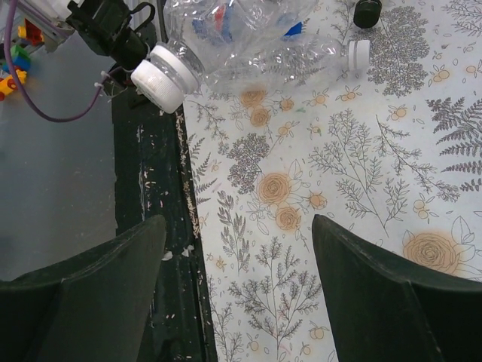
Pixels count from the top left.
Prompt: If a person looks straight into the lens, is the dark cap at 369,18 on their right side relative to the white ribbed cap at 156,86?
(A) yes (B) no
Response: B

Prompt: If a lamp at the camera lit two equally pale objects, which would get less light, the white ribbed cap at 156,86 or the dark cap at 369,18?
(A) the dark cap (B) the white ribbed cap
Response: A

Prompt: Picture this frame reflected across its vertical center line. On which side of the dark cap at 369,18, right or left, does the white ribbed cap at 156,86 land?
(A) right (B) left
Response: A

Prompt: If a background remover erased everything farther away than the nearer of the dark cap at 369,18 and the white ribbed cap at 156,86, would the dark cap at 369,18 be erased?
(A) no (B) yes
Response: B

